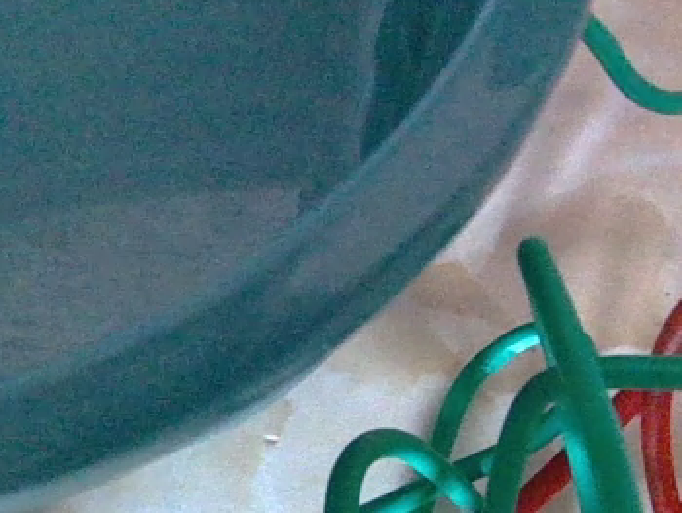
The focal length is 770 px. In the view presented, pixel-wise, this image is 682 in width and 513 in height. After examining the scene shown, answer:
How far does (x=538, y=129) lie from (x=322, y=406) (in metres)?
0.05

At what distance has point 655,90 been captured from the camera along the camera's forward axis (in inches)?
4.70

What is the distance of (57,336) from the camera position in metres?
0.10

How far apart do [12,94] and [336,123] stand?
4.9cm

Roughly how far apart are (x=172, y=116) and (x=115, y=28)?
0.02 metres

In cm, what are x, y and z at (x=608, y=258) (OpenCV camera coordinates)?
(3.8, 0.0, 11.0)

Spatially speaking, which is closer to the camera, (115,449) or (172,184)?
(115,449)

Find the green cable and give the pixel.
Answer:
(573, 420)

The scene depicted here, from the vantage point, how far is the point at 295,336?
43 millimetres

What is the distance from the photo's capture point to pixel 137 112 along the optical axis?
11.5 centimetres

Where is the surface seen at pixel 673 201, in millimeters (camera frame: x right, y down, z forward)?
(49, -8, 113)

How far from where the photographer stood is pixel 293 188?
4.35 inches

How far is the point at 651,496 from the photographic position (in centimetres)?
8.9

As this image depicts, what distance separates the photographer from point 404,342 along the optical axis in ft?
0.35

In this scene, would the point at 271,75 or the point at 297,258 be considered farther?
the point at 271,75

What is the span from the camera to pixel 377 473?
0.324 ft

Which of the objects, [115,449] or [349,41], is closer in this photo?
[115,449]

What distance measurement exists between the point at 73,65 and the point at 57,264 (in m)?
0.03
